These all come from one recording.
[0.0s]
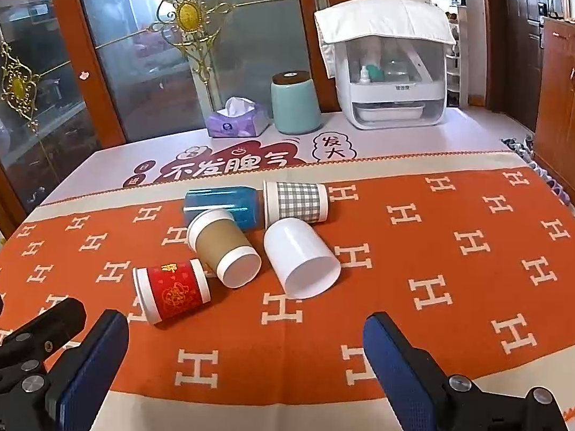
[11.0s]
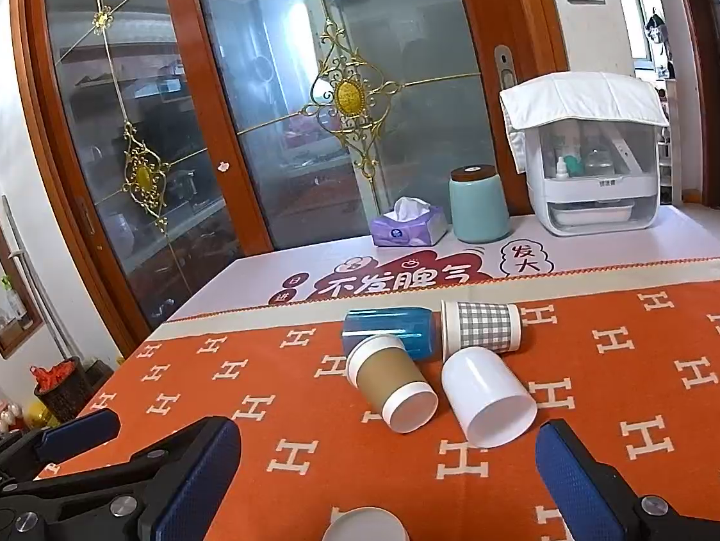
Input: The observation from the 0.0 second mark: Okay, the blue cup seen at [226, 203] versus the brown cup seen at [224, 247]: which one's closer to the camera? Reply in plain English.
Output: Pretty sure it's the brown cup.
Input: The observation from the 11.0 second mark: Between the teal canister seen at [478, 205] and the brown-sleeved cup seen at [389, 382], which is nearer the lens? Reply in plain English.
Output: The brown-sleeved cup is in front.
